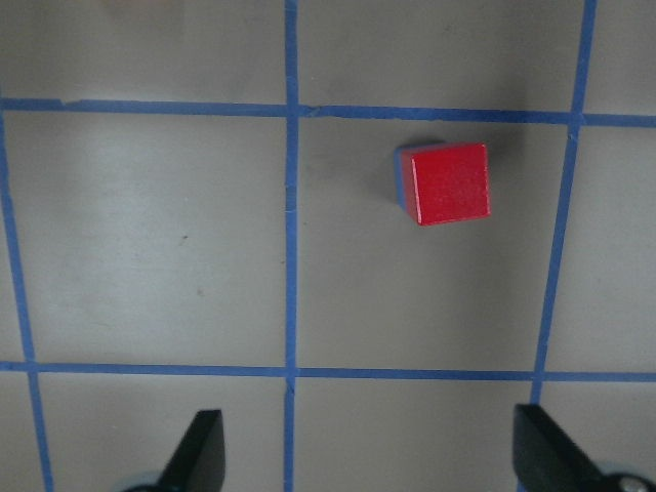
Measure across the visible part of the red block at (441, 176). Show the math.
Physical span ≈ 5.2 cm
Edges: (439, 145), (446, 221)
Span in the image = √((446 − 439)² + (221 − 145)²) = 76 px
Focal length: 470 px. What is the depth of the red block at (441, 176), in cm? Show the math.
Depth = focal length × physical span / span in the image = 470 × 5.2 / 76 = 32.2 cm
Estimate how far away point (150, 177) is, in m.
0.408
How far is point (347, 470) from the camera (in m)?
0.484
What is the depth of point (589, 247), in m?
0.429
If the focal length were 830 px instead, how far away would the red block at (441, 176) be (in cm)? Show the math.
Depth = focal length × physical span / span in the image = 830 × 5.2 / 76 = 56.8 cm
